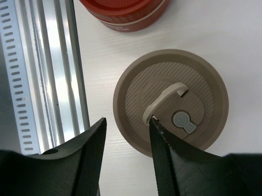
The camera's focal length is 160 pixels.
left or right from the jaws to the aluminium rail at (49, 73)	left
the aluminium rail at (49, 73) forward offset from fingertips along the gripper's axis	5in
